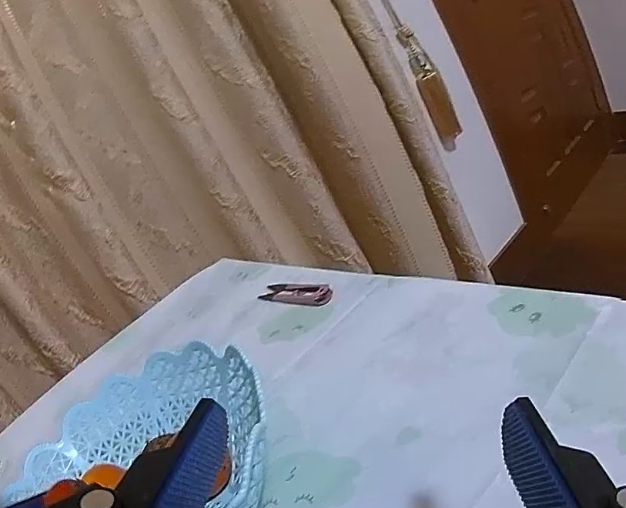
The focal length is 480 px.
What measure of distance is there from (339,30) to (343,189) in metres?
0.33

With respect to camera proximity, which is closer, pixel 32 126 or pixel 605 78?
pixel 32 126

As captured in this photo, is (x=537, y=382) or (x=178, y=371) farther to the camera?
(x=178, y=371)

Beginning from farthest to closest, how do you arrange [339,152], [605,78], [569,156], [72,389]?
1. [605,78]
2. [569,156]
3. [339,152]
4. [72,389]

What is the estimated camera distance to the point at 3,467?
1.334 ft

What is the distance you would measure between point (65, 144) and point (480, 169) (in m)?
1.13

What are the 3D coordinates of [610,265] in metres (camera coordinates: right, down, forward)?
(0.964, 0.024, 1.326)

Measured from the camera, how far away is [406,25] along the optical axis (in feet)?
3.80

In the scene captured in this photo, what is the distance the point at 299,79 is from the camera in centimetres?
86.7

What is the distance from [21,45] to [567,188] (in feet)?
5.94

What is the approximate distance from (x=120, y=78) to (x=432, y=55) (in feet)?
2.83

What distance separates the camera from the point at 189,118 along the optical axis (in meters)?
0.76

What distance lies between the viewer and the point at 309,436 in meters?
0.24

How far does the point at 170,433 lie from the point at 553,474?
24.2 centimetres

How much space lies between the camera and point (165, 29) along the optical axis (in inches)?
29.29

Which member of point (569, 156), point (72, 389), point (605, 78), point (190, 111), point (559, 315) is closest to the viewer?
point (559, 315)

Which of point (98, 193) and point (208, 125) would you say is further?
point (208, 125)

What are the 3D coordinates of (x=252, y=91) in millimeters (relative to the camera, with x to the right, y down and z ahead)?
(-111, -291, 809)

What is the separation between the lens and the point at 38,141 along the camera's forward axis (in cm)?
60.2

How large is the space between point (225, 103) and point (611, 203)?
61.05 inches

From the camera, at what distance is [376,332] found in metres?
0.29

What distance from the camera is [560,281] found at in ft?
4.59

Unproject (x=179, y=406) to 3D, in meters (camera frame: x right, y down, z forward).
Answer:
(-0.087, 0.096, 0.285)
